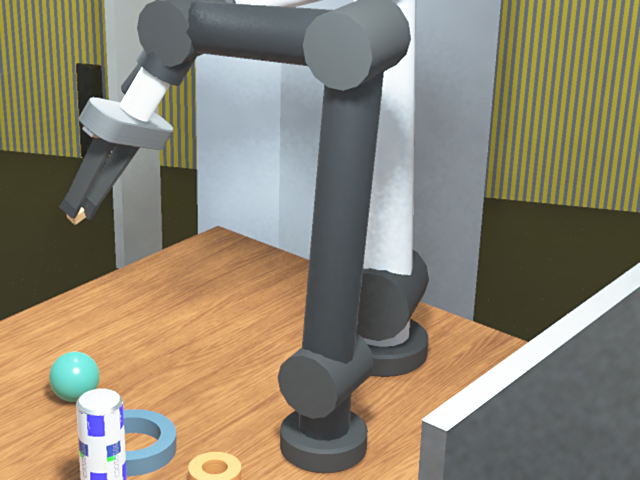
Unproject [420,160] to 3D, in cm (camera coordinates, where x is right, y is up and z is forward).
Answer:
(23.9, 18.9, 301.2)

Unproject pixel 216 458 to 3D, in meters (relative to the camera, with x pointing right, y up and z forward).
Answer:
(-0.127, -0.268, 1.551)

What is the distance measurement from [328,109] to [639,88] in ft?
10.411

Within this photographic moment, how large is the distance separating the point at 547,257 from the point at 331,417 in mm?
2714

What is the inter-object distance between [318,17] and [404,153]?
14.90 inches

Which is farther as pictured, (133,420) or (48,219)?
(48,219)

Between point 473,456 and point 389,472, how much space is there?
69.4 centimetres

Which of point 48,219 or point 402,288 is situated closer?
point 402,288

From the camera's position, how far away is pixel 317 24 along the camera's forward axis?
1.336 metres

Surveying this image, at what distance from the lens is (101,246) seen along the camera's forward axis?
4143mm

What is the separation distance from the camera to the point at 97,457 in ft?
4.770

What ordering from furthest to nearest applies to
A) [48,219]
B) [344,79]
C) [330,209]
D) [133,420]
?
[48,219] → [133,420] → [330,209] → [344,79]

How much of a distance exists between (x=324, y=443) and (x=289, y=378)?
0.097 metres

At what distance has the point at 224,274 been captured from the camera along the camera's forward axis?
2055 mm

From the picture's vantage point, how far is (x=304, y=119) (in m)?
2.607

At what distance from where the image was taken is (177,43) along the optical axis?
1.568m

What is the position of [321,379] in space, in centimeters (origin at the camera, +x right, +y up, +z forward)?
(0.2, -16.6, 150.7)

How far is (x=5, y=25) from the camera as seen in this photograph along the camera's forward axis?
184.99 inches

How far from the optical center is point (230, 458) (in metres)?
1.552

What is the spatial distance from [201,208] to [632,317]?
1.806 meters

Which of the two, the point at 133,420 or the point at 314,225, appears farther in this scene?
the point at 133,420

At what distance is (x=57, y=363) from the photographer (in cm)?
166.9

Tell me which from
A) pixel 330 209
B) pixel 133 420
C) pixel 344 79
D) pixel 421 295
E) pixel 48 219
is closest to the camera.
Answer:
pixel 344 79
